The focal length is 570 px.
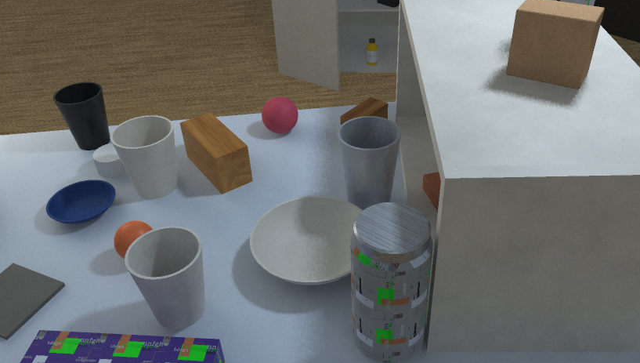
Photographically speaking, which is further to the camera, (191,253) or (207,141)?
(207,141)

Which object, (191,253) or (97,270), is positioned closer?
(191,253)

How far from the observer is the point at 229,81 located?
268.0cm

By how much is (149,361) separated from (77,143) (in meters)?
0.479

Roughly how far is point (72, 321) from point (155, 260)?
114 millimetres

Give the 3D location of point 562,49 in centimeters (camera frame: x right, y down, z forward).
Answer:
(22.1, -12.1, 51.9)

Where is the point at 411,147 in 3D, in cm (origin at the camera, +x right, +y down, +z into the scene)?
(13.2, -5.0, 82.1)

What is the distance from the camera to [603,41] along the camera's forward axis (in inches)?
24.11

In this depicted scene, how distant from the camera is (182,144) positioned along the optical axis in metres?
0.884

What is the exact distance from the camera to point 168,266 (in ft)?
2.020

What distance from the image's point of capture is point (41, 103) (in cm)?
259.7

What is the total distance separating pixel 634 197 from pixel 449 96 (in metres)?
0.179

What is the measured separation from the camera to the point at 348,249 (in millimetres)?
673

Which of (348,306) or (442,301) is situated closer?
(442,301)

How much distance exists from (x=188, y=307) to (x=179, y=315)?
12mm

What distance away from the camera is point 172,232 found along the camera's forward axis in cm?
59.6

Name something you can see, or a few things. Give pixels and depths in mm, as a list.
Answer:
- bowl (81,201): 774 mm
- cup (84,114): 839 mm
- block (217,152): 754 mm

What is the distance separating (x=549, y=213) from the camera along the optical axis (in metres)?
0.450
